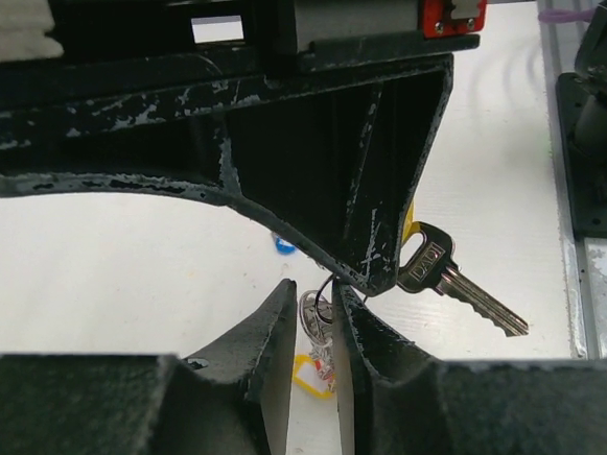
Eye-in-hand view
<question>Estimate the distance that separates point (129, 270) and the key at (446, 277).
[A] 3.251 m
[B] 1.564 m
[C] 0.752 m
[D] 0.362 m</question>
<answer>D</answer>
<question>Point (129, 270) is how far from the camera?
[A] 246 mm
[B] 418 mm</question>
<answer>B</answer>
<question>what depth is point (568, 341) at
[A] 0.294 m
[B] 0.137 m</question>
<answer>A</answer>
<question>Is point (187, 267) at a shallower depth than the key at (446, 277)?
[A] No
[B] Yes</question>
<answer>A</answer>
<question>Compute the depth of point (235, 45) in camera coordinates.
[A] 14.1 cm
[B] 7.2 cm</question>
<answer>B</answer>
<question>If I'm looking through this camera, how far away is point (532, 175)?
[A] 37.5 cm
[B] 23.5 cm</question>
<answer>A</answer>
